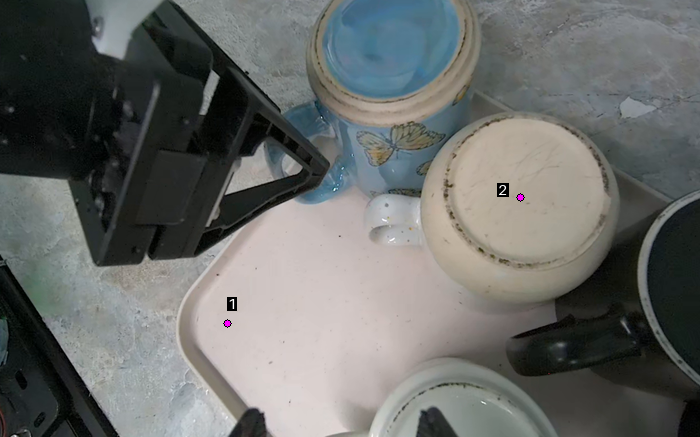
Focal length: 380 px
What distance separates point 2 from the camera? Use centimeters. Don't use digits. seventeen centimetres
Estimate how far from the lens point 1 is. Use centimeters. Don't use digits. twenty-seven centimetres
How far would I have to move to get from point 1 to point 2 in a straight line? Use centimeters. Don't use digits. twenty-one centimetres
